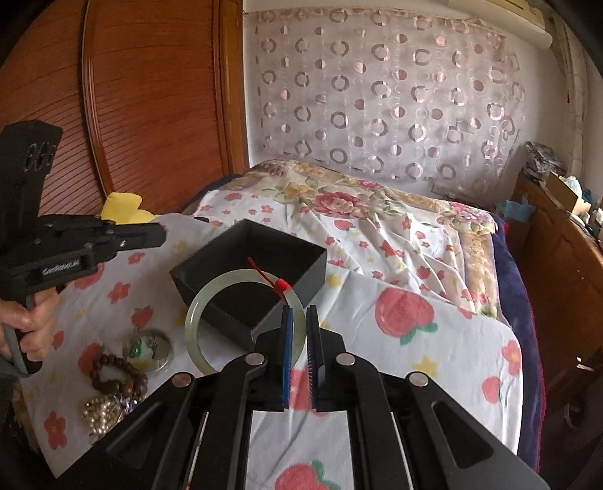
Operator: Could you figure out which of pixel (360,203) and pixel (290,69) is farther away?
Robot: pixel (290,69)
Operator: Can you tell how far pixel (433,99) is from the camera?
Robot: 1.31 m
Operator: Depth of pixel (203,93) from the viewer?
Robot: 0.92 m
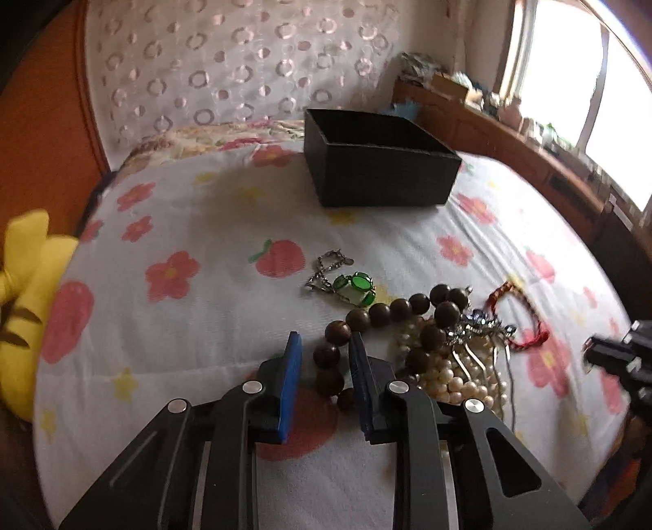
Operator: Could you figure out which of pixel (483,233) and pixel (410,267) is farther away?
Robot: pixel (483,233)
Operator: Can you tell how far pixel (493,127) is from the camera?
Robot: 1.03 m
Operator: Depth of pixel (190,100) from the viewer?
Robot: 1.28 m
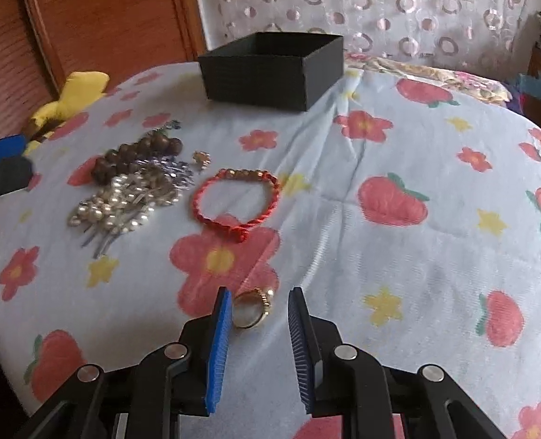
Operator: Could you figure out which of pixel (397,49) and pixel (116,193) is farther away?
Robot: pixel (397,49)
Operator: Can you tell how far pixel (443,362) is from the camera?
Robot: 0.11 m
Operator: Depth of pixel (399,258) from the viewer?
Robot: 0.15 m
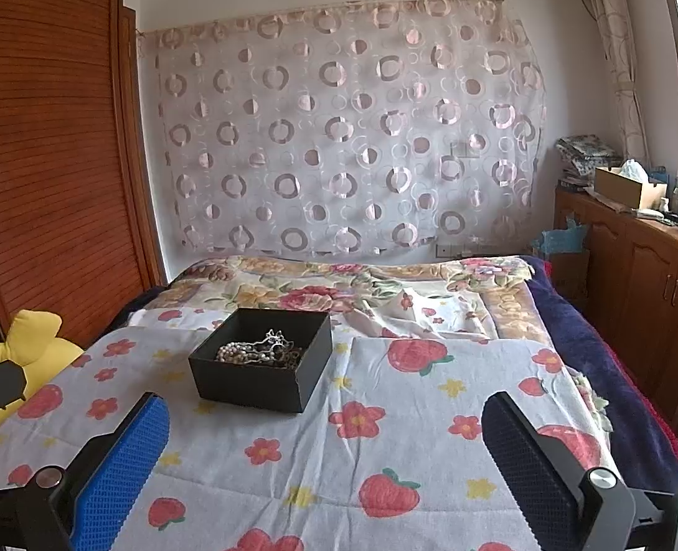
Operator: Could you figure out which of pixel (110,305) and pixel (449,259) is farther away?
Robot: pixel (449,259)
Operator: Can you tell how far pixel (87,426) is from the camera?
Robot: 0.34 m
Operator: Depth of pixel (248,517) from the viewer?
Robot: 0.25 m
